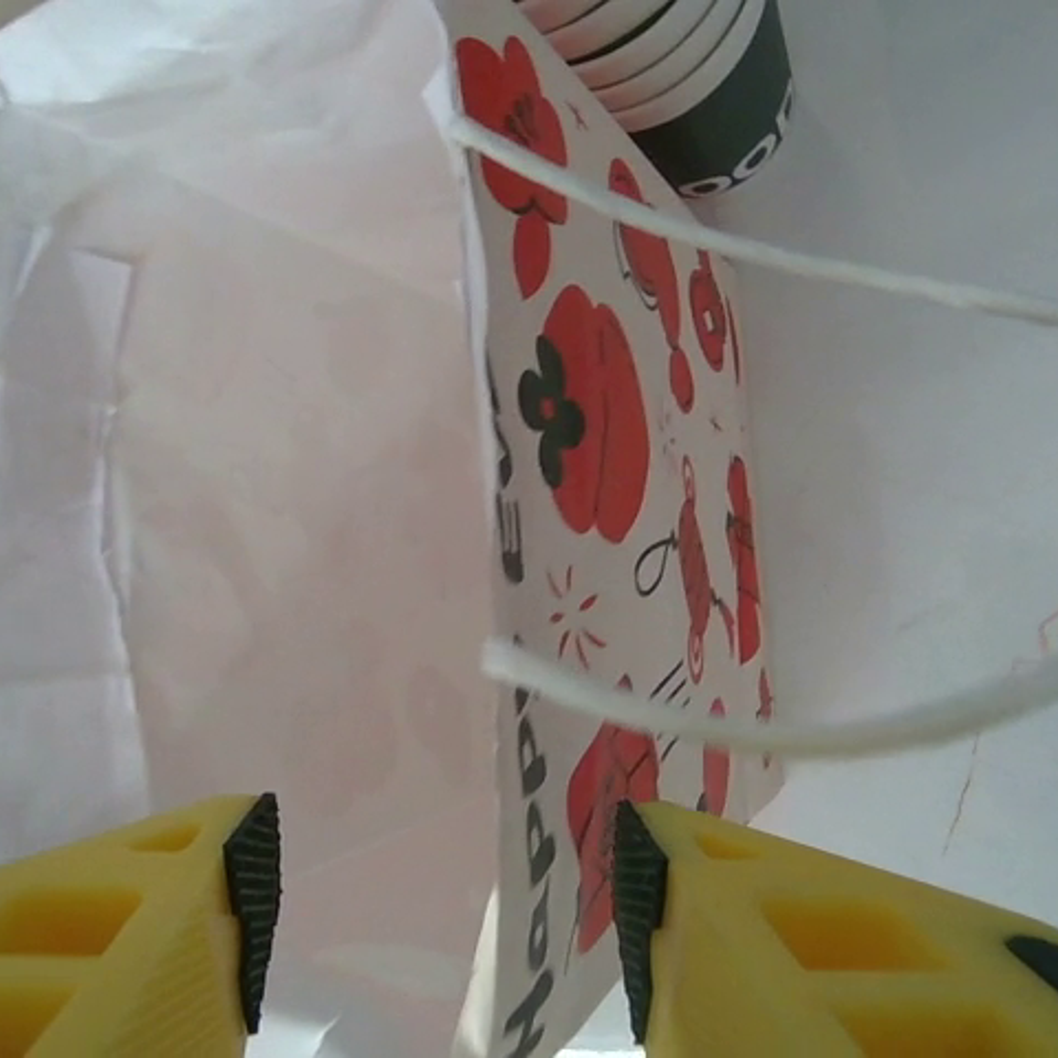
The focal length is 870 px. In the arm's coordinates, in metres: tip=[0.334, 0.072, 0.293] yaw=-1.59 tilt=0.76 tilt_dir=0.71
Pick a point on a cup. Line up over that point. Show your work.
Cup: pixel (710, 133)
Going straight down, the gripper lands at: (833, 666)
Error right in the image ≈ -0.025 m
Error up in the image ≈ 0.187 m
Image right, in the arm's axes = (cos(yaw), sin(yaw)) = (cos(-1.59), sin(-1.59)) = (-0.019, -1.000)
Image up, in the arm's axes = (-sin(yaw), cos(yaw)) = (1.000, -0.019)
Move = error right × image right + error up × image up = -0.025 × (-0.019, -1.000) + 0.187 × (1.000, -0.019) = (0.187, 0.021) m
Goal = tip + move = (0.334, 0.072) + (0.187, 0.021) = (0.521, 0.093) m
Distance to move = √(0.187² + 0.021²) = 0.188 m
Lined up before moving (within 0.02 m)? 0.188 ≥ 0.02, so no
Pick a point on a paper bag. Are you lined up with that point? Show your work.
Paper bag: pixel (258, 483)
Going straight down, the gripper lands at: (833, 666)
Error right in the image ≈ -0.146 m
Error up in the image ≈ 0.061 m
Image right, in the arm's axes = (cos(yaw), sin(yaw)) = (cos(-1.59), sin(-1.59)) = (-0.019, -1.000)
Image up, in the arm's axes = (-sin(yaw), cos(yaw)) = (1.000, -0.019)
Move = error right × image right + error up × image up = -0.146 × (-0.019, -1.000) + 0.061 × (1.000, -0.019) = (0.064, 0.145) m
Goal = tip + move = (0.334, 0.072) + (0.064, 0.145) = (0.398, 0.217) m
Distance to move = √(0.064² + 0.145²) = 0.158 m
Lined up (within 0.02 m)? 0.158 ≥ 0.02, so no
